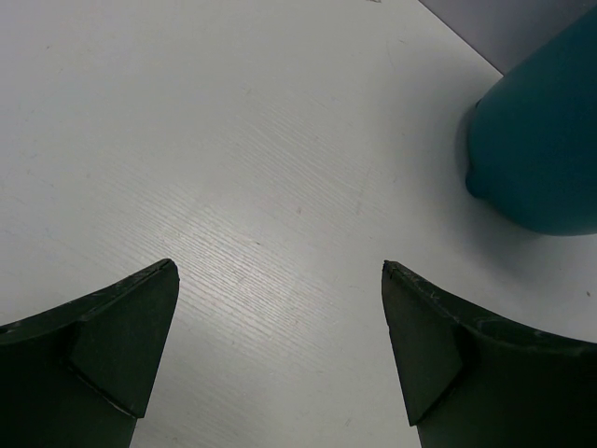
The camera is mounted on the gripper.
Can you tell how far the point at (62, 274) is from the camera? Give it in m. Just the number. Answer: 0.264
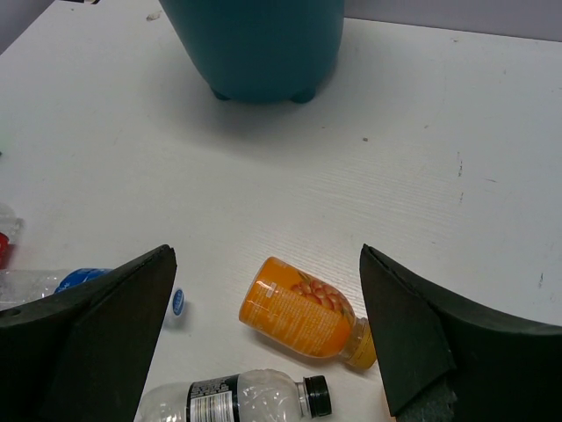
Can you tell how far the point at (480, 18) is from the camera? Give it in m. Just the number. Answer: 0.454
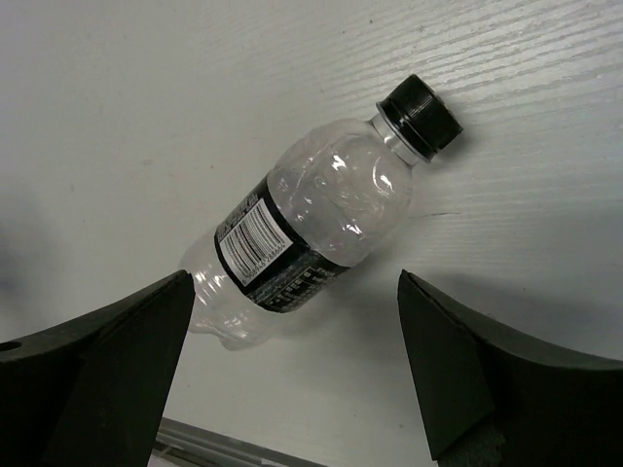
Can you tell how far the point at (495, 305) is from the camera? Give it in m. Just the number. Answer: 0.168
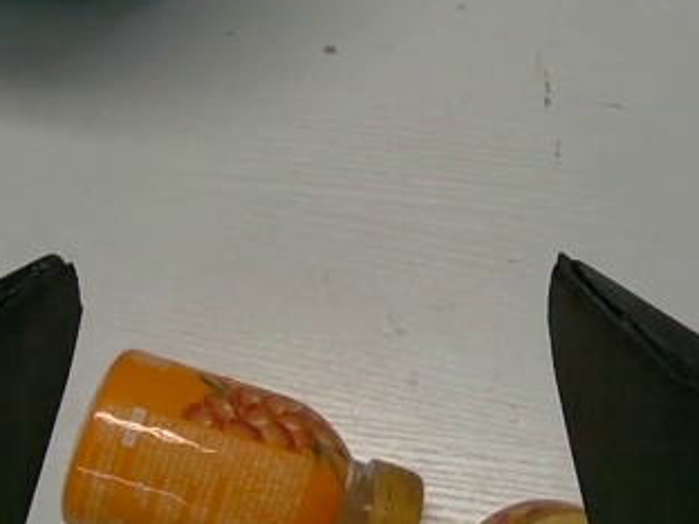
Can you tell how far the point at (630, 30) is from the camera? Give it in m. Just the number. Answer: 0.435
